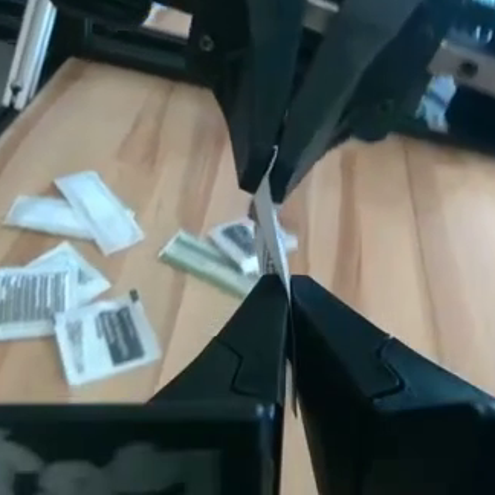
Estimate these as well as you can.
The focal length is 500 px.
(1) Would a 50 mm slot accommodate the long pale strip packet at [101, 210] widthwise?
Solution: yes
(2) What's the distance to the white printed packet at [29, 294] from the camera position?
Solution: about 315 mm
